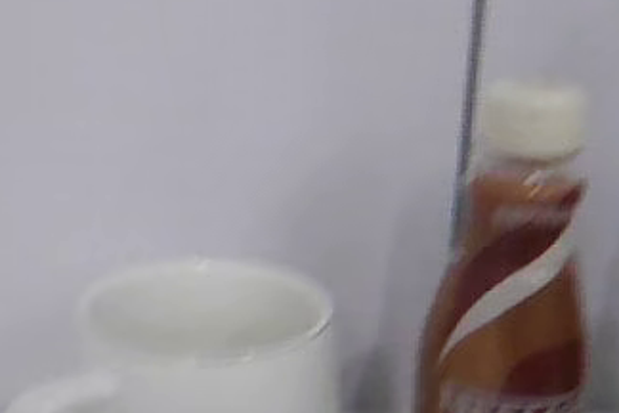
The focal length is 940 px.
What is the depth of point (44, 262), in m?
0.378
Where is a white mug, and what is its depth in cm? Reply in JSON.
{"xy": [205, 404], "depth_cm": 27.1}
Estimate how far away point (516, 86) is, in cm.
29.7
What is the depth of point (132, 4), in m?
0.349
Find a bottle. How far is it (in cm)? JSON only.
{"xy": [501, 352], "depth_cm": 30.0}
